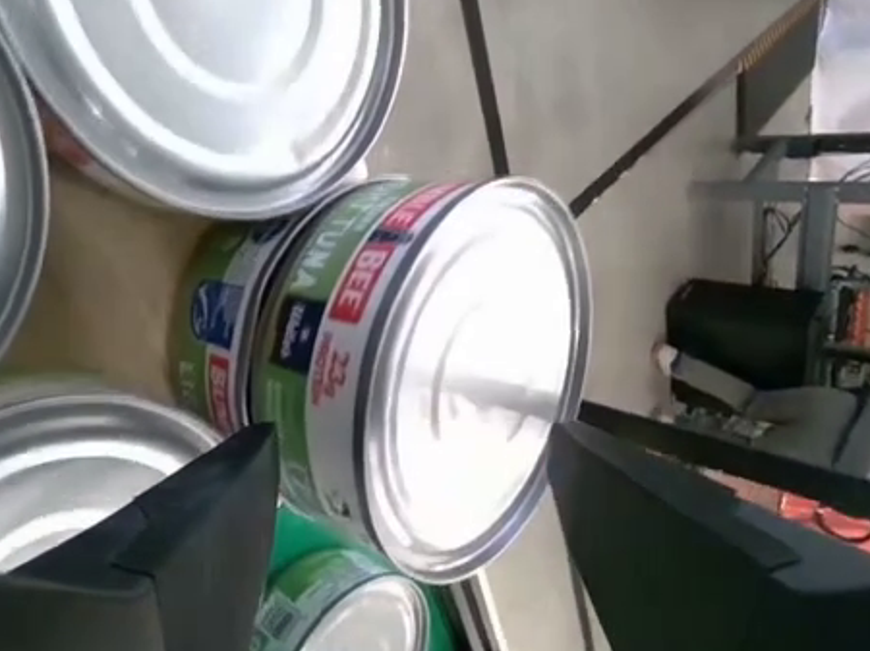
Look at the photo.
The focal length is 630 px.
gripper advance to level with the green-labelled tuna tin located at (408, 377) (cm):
0.6
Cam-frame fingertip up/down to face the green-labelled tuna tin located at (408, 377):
up
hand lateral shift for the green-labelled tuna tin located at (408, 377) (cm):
left 0.2
